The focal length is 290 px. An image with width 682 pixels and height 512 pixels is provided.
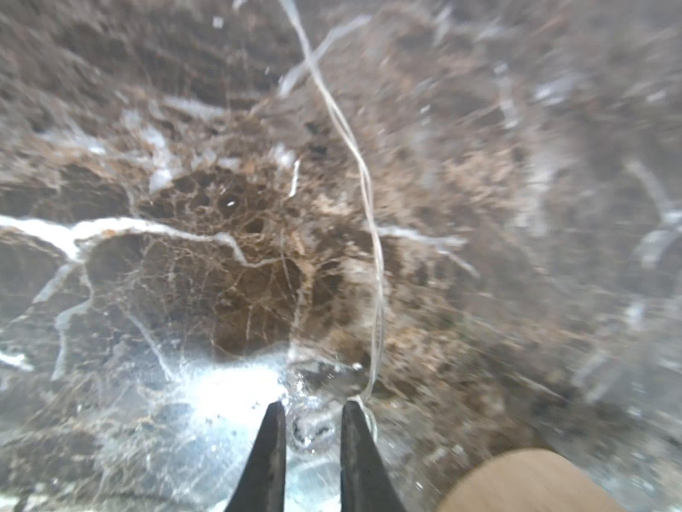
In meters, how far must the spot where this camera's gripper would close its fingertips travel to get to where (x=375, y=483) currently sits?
0.036

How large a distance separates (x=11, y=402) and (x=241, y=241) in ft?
0.328

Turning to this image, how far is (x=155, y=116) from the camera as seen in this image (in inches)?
3.55

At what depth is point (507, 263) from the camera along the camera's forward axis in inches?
5.56

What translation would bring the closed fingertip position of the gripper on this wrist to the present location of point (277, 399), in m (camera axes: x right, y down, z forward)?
(-0.017, 0.007, 0.026)

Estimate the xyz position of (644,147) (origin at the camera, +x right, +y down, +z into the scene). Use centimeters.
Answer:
(14.1, -4.8, 15.1)

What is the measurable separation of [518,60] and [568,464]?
7.50 inches

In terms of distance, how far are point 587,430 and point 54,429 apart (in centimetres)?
26.1

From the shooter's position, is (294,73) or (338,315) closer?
(294,73)

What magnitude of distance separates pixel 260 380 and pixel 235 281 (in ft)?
0.136

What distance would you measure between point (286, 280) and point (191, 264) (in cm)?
3.6

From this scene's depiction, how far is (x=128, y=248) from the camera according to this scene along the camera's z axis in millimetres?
94

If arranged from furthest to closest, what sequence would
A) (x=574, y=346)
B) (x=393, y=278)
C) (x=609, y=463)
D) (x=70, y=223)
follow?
(x=609, y=463)
(x=574, y=346)
(x=393, y=278)
(x=70, y=223)

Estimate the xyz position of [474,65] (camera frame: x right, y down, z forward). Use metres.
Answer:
(0.052, -0.071, 0.119)

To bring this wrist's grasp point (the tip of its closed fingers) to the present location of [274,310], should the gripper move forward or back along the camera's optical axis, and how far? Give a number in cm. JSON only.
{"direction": "forward", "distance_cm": 1.9}

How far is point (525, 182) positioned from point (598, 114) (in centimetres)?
4.3

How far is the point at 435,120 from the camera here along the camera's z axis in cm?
11.9

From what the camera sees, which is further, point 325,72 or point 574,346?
point 574,346

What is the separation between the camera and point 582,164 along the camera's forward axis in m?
0.143

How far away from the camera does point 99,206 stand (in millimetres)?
90

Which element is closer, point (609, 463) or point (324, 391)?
point (324, 391)

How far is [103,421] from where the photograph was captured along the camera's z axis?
102 mm

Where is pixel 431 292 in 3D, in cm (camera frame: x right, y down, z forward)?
(3.9, 1.5, 13.3)

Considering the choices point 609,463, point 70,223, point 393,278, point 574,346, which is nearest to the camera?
point 70,223

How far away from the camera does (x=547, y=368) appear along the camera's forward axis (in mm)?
160

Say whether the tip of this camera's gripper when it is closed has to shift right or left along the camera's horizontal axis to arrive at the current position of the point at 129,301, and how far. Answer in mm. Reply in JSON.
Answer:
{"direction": "left", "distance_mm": 67}

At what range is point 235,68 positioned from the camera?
0.311 ft
